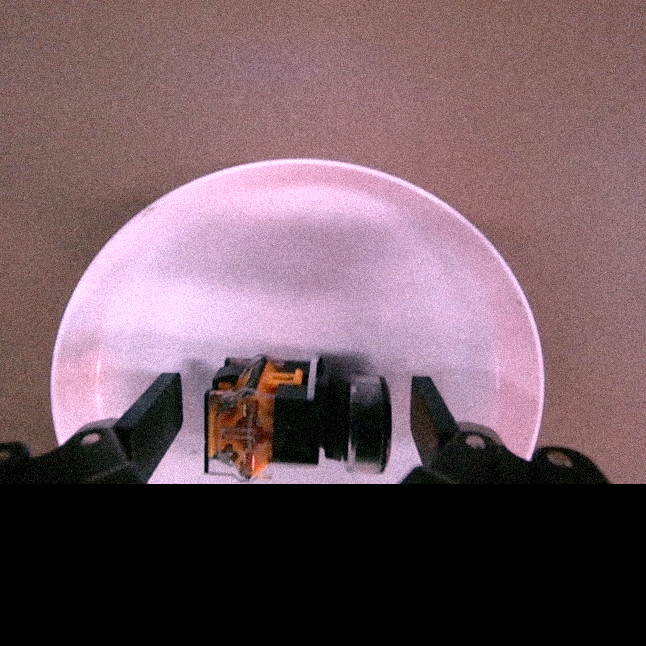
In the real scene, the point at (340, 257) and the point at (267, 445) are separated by 74 mm, point to point.
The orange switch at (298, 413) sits 137 mm from the camera.
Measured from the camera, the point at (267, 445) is 139 mm away.
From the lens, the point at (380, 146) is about 154 mm away.
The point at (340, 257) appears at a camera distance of 157 mm.
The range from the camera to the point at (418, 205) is 143 mm.
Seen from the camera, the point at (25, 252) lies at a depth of 156 mm.
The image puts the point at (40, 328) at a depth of 161 mm.
